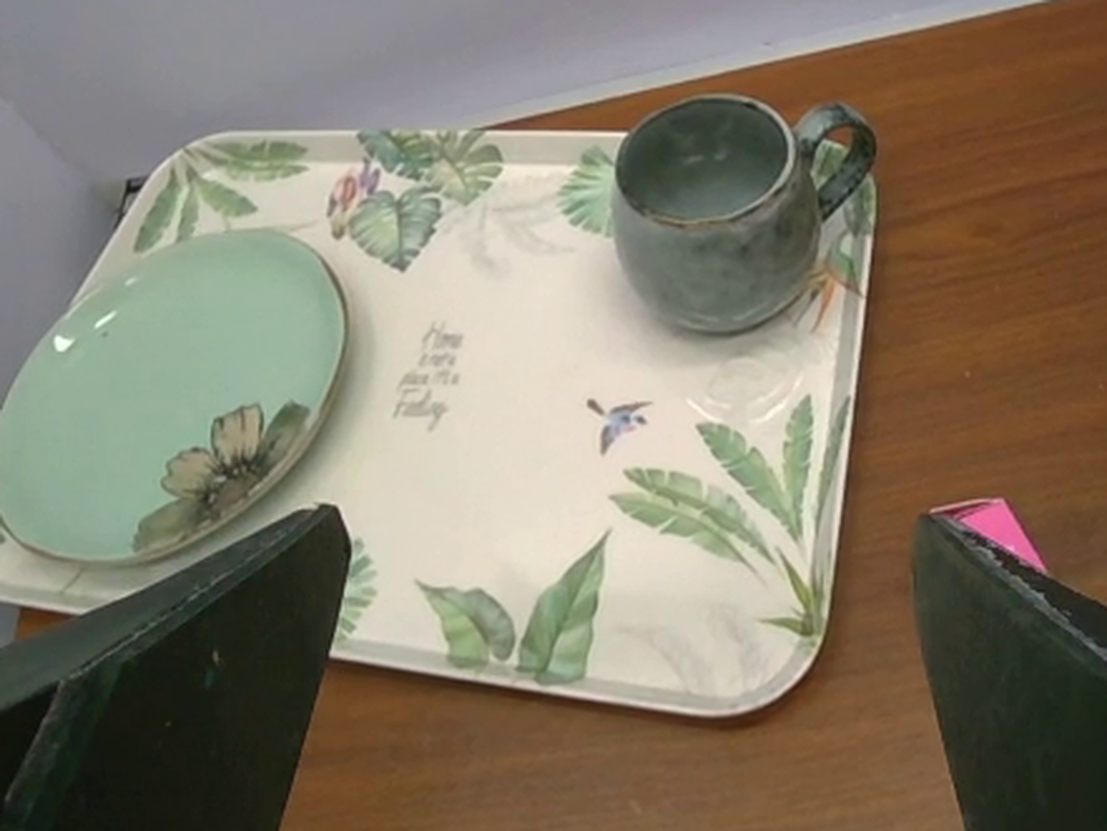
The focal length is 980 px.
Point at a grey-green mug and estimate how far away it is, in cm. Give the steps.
Pixel: (689, 237)
Opposite edges: (732, 332), (750, 99)
Apparent span = √((750 - 732)² + (332 - 99)²) = 234 px
Real span ≈ 10.6 cm
Distance from the camera = focal length · real span / apparent span = 980 · 10.6 / 234 = 44.4 cm
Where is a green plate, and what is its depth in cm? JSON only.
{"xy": [169, 400], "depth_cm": 50.9}
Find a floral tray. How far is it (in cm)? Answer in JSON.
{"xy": [588, 495], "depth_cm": 44.6}
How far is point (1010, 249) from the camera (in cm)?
48.6
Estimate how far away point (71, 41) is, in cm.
56.8
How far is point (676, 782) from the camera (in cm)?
37.9
